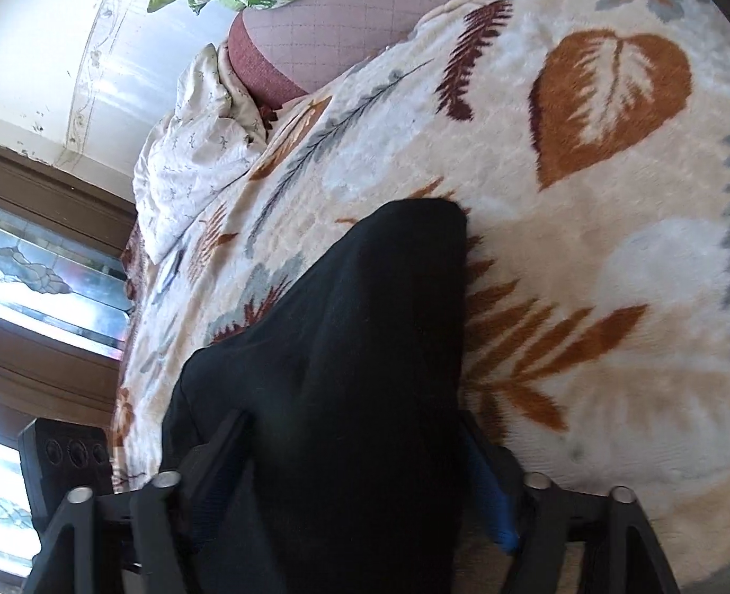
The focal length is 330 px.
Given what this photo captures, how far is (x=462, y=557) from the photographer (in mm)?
87

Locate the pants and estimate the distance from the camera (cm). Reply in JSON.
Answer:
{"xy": [354, 386], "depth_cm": 9.5}

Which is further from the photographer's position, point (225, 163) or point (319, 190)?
point (225, 163)

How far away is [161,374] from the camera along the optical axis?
341 millimetres

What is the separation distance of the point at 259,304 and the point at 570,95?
0.887 feet

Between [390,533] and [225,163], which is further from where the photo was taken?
[225,163]

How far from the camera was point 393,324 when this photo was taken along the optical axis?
10.5 centimetres

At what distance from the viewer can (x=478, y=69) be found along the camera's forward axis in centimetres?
19.1

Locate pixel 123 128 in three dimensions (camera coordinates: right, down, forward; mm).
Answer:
(-1024, -770, 980)

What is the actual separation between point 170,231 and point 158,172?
119mm

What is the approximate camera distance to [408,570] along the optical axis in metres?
0.073

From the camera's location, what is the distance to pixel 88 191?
857 millimetres

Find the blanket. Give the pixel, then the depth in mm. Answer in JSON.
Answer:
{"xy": [593, 280], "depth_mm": 102}

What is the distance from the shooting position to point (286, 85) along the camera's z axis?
0.426 metres

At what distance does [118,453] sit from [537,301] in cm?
61.4

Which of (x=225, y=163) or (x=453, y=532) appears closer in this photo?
(x=453, y=532)

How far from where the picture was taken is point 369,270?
0.382 ft

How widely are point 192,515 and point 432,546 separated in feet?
0.242

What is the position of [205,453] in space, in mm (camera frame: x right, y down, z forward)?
(-48, 47, 82)
